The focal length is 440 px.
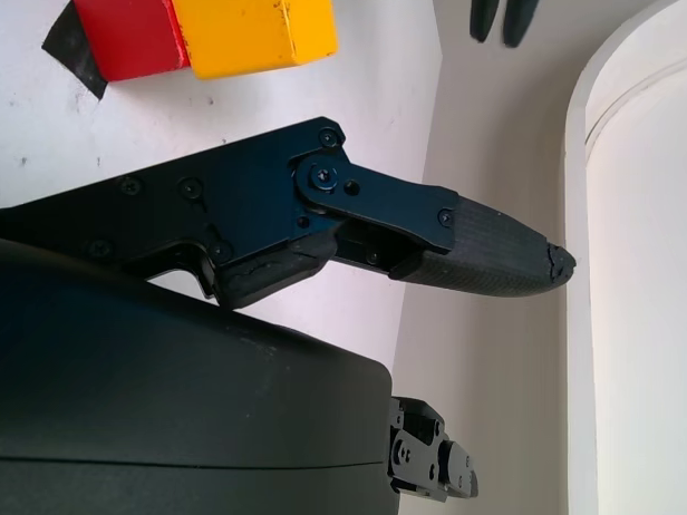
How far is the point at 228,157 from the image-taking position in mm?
85

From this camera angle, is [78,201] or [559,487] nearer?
[78,201]

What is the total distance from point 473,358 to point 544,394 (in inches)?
4.98

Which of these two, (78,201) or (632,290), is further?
(632,290)

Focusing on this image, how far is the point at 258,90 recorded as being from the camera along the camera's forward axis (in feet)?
1.049

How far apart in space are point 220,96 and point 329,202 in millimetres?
226

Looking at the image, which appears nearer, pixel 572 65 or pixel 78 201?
pixel 78 201

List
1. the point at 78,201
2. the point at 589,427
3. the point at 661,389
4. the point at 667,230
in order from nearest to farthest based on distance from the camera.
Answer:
the point at 78,201 < the point at 589,427 < the point at 661,389 < the point at 667,230

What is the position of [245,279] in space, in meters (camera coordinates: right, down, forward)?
(-0.018, 0.004, 0.084)

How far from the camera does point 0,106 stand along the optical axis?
164 millimetres

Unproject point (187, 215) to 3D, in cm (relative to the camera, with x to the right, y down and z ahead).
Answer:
(-2.8, -0.8, 8.0)

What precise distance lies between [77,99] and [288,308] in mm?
228

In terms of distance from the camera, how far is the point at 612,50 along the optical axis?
848mm

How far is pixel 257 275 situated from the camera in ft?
0.279

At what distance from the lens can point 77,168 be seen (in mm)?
193

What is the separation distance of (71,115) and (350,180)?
0.524ft

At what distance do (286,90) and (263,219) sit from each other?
0.997 ft

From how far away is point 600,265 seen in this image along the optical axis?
80.7cm

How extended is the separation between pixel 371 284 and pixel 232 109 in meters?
0.342

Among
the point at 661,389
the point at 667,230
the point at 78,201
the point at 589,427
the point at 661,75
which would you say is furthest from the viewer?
the point at 661,75

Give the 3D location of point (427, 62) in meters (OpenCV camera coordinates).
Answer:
(0.165, -0.380, 0.850)

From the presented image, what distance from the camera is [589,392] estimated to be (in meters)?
0.580

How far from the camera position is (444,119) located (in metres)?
1.025
